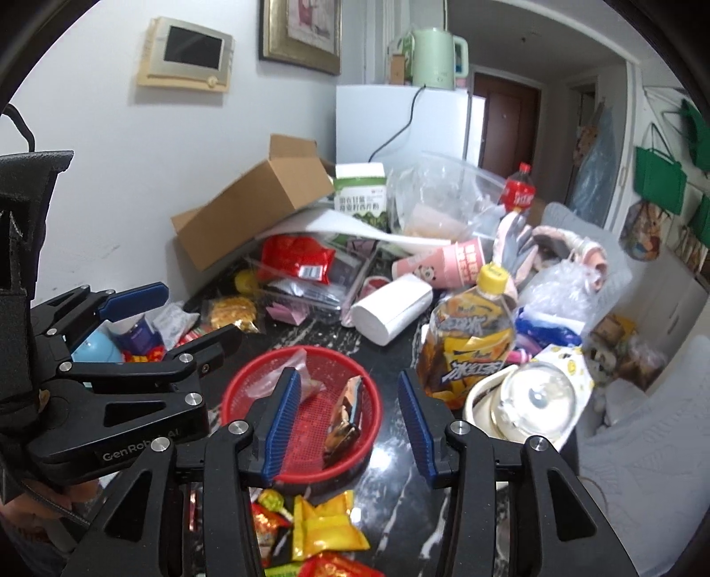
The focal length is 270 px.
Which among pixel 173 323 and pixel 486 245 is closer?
pixel 173 323

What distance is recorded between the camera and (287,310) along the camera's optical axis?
17.64 inches

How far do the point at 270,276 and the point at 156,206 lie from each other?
27.1 cm

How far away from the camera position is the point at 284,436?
9.0cm

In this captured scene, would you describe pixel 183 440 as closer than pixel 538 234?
Yes

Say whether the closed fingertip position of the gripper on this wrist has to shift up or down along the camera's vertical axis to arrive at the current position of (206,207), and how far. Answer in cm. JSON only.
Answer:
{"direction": "up", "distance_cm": 18.8}

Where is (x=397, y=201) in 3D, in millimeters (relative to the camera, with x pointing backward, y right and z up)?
(-615, 114, 242)

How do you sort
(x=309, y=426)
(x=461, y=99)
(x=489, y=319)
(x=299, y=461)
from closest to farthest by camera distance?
(x=489, y=319) < (x=299, y=461) < (x=309, y=426) < (x=461, y=99)

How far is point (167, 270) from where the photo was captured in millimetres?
464

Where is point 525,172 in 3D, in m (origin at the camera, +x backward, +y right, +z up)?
(-0.583, 0.491, 0.363)

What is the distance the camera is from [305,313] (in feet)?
1.56

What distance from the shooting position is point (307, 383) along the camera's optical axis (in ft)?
1.06

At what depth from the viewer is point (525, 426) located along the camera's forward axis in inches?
6.51

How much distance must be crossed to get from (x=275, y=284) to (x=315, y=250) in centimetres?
9.6

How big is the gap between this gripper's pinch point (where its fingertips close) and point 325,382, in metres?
0.24

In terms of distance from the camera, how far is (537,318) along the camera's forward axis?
0.37 m

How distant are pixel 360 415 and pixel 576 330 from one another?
38.7 cm

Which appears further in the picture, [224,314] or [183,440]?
[224,314]

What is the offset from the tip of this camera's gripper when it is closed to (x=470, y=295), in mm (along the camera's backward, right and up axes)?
(-138, 125, 45)

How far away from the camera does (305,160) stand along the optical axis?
451 mm

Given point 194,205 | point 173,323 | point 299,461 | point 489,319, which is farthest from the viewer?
point 194,205

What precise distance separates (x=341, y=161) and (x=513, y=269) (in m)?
0.72

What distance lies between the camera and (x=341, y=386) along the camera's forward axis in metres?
0.34

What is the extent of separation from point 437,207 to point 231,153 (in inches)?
19.37

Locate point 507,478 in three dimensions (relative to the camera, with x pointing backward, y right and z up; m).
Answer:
(-0.066, 0.053, -0.058)

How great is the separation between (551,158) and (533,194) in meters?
2.79

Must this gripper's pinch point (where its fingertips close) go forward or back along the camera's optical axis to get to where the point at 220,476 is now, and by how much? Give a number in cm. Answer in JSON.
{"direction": "back", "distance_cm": 7.2}
